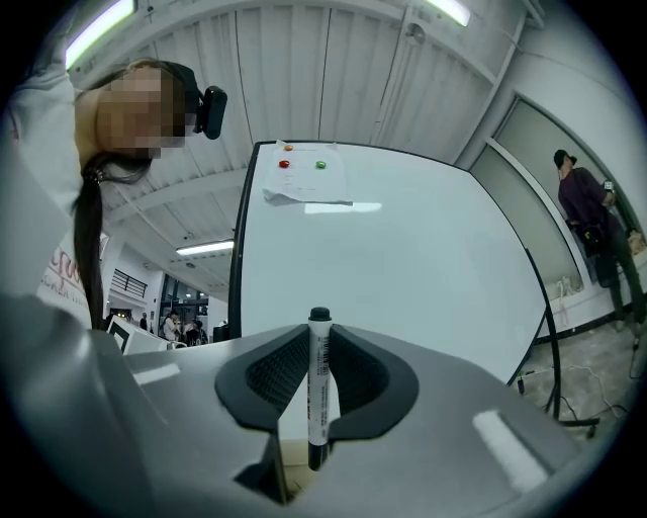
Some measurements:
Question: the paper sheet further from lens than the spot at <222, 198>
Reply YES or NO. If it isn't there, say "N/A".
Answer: NO

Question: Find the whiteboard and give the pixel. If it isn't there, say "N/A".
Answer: <405, 243>

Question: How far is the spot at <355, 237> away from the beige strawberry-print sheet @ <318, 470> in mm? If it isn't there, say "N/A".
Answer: N/A

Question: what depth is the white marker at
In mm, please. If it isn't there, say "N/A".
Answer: 98 millimeters

